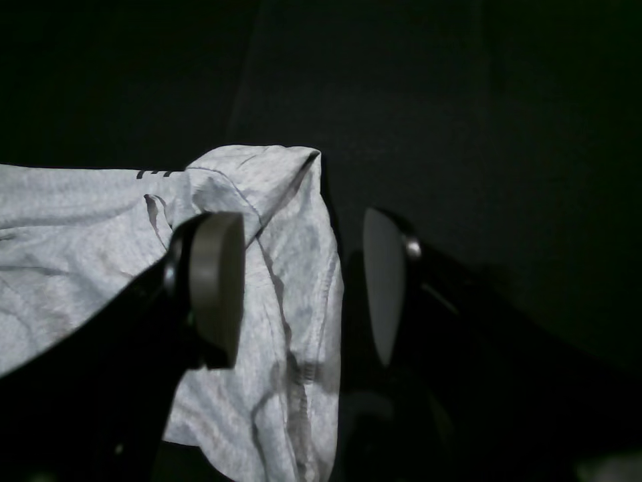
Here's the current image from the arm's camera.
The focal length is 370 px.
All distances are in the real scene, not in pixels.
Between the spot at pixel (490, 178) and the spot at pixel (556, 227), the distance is 6 centimetres.
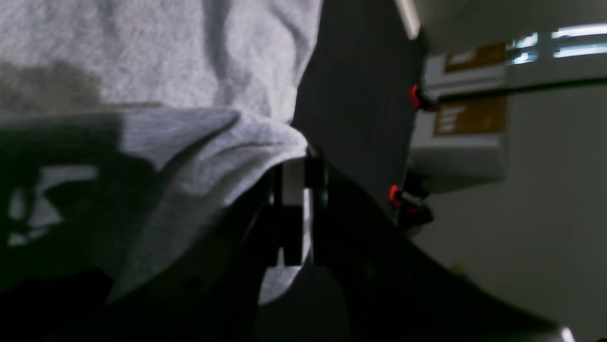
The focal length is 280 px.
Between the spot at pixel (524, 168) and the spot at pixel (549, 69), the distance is 65 centimetres.
